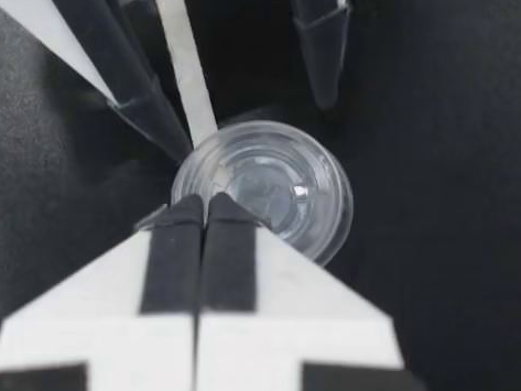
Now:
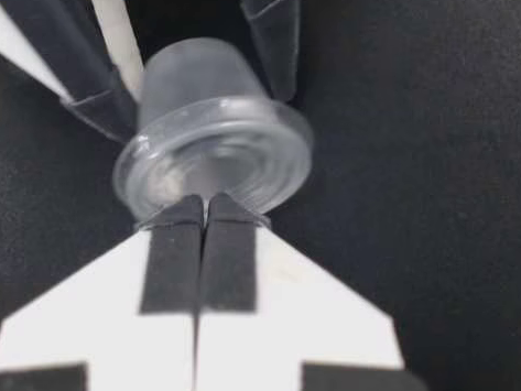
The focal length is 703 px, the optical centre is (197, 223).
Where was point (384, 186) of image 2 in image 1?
[440, 273]
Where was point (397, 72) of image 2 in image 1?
[454, 170]
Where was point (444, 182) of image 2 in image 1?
[494, 272]
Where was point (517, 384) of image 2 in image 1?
out of view
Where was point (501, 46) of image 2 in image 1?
out of view
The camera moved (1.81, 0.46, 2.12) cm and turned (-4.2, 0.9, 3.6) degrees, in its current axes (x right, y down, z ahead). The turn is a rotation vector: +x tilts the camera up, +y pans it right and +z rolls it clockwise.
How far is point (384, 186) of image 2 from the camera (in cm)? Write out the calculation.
In image 1: (440, 273)
Lens distortion: small
With the camera's turn undone = (440, 273) rotated by (4.2, -0.9, -3.6) degrees = (428, 206)
Disparity in x = 428 - 384 = 44 px
Pixels from centre = 428 - 197 = 231 px
Depth = (focal length × move right - pixels from centre × move ahead) / disparity = (703 × 1.81 - 231 × 2.12) / 44 = (1272.43 - 489.72) / 44 = 782.71 / 44 = 17.8 cm
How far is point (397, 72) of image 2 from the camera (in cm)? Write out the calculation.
In image 1: (454, 170)
Lens distortion: small
With the camera's turn undone = (454, 170) rotated by (4.2, -0.9, -3.6) degrees = (438, 102)
Disparity in x = 438 - 397 = 41 px
Pixels from centre = 438 - 197 = 241 px
Depth = (focal length × move right - pixels from centre × move ahead) / disparity = (703 × 1.81 - 241 × 2.12) / 41 = (1272.43 - 510.92) / 41 = 761.51 / 41 = 18.6 cm
